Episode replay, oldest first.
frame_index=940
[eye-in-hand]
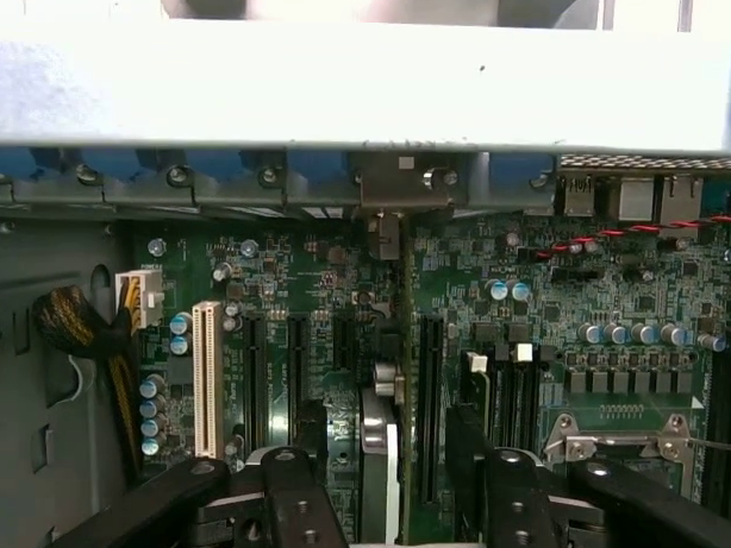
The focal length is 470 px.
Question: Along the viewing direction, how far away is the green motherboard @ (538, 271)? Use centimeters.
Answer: approximately 22.3 centimetres

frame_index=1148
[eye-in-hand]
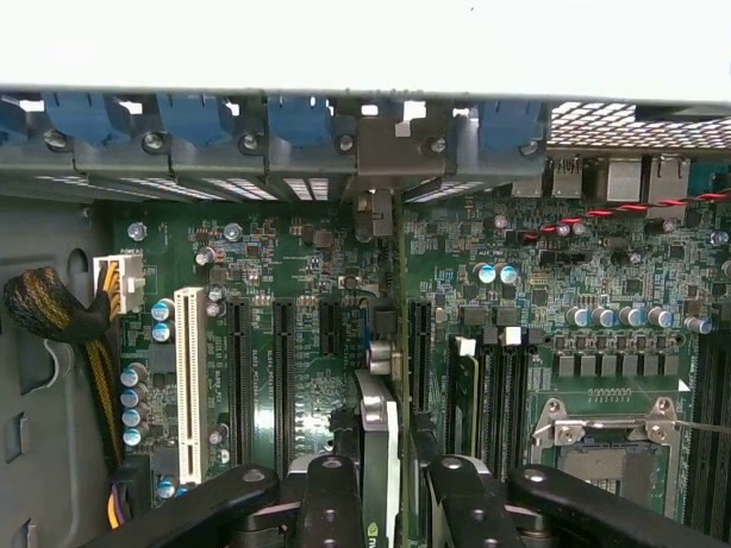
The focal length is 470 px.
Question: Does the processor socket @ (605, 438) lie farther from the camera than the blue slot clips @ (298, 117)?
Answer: yes

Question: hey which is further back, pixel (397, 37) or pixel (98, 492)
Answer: pixel (98, 492)

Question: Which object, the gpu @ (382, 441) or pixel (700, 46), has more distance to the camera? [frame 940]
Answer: the gpu @ (382, 441)

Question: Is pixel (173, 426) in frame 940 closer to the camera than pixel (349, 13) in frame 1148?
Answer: no

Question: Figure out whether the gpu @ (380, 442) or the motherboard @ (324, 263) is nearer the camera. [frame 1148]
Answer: the gpu

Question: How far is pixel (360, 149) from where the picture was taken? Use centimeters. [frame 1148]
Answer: approximately 10.1 centimetres

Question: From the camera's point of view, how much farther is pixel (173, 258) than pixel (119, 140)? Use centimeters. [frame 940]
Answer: approximately 15.0 centimetres

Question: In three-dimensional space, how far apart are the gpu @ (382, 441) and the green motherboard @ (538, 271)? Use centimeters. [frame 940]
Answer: approximately 11.7 centimetres

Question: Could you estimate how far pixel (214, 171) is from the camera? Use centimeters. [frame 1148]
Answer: approximately 10.5 centimetres

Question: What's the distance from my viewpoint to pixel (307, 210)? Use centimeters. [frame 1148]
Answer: approximately 21.2 centimetres

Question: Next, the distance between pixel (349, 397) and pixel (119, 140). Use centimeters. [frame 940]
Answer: approximately 17.9 centimetres

